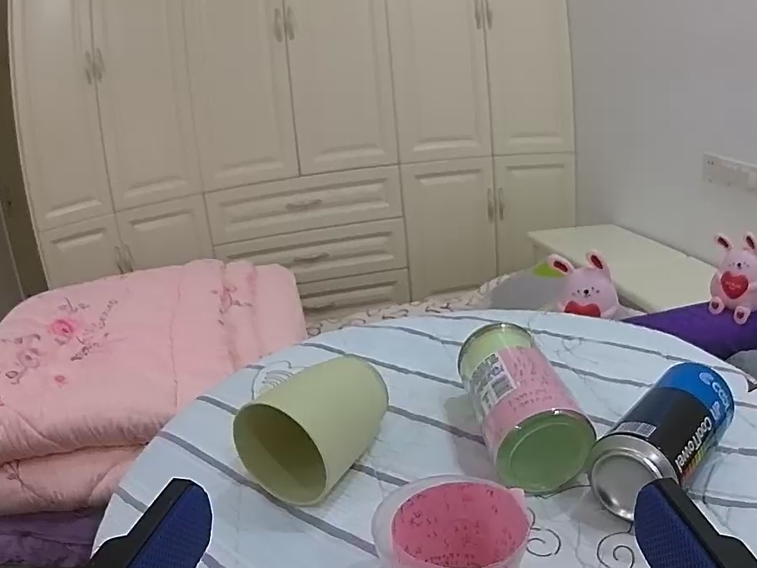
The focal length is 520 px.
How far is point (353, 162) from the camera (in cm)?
193.2
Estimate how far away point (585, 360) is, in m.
0.47
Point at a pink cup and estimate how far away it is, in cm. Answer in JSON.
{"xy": [451, 540], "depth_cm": 24.4}
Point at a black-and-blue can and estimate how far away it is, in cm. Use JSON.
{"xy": [673, 427], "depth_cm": 27.0}
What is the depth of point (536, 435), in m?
0.30
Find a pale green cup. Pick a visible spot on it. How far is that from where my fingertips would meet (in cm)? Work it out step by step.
Where the fingertips would meet: at (419, 469), depth ≈ 13.1 cm
Pale green cup: at (340, 397), depth ≈ 33.5 cm
Forward = object depth - fingertip depth = 33.5 - 13.1 = 20.4 cm
Right of the fingertips ≈ -5.3 cm
Down from the fingertips ≈ 0.6 cm
Straight-line distance = sqrt(forward^2 + right^2 + down^2) = sqrt(20.4^2 + (-5.3)^2 + 0.6^2) = 21.1 cm
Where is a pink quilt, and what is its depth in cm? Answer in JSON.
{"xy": [35, 420], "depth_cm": 69.7}
